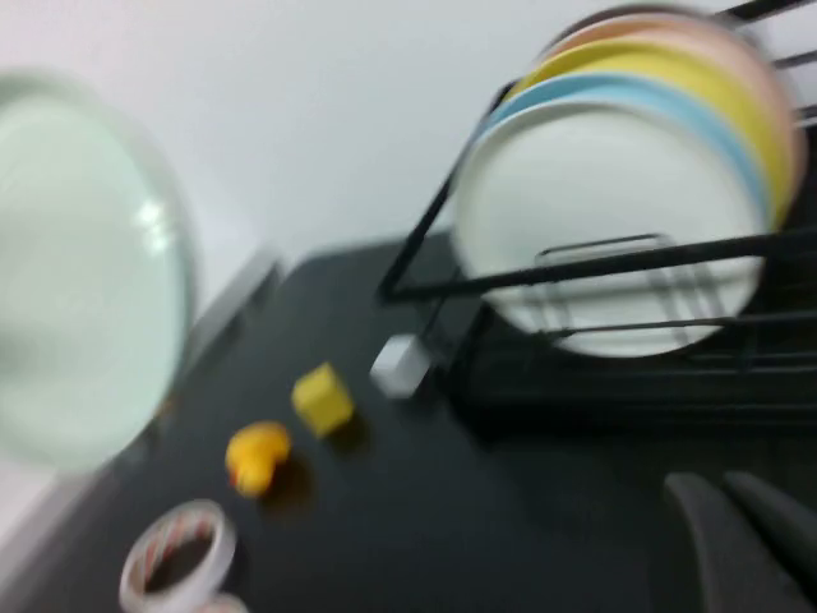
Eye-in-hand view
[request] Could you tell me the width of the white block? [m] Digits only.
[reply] 0.041
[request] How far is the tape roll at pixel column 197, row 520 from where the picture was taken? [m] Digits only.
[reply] 0.615
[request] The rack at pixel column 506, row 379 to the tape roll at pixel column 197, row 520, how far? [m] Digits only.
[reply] 0.268
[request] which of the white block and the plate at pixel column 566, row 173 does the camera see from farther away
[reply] white block
